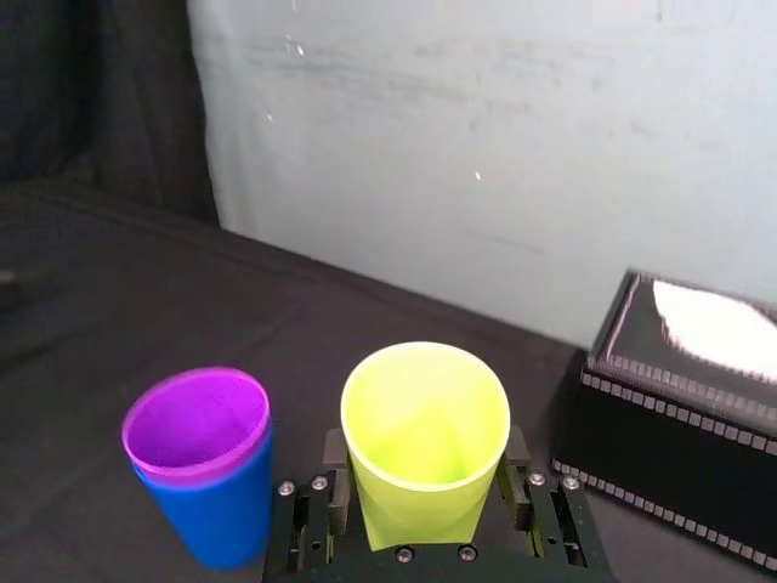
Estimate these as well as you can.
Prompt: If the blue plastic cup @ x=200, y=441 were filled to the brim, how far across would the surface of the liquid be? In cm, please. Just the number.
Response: 5.7

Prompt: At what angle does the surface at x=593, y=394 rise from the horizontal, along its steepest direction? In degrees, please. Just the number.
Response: 88

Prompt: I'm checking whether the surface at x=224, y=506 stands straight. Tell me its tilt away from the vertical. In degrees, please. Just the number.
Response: 7

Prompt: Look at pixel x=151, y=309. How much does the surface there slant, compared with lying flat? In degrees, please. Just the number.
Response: 0

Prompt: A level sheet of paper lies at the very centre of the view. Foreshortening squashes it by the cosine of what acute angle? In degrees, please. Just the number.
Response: 58

